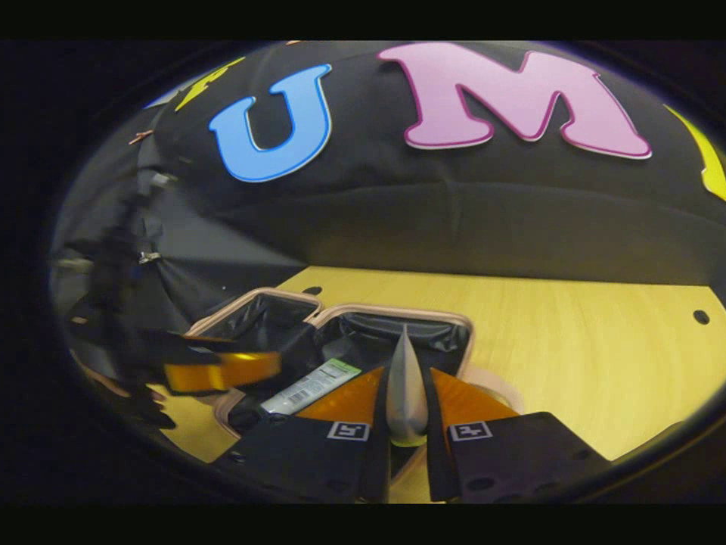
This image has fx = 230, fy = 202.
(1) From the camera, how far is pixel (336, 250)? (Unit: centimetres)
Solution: 55.8 cm
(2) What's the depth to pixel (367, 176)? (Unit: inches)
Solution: 14.4 in
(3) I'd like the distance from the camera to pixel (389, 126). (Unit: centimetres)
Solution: 27.5 cm
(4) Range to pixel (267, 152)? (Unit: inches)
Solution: 15.0 in
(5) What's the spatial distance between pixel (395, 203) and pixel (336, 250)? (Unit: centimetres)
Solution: 22.5 cm
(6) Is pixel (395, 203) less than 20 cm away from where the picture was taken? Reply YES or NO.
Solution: NO
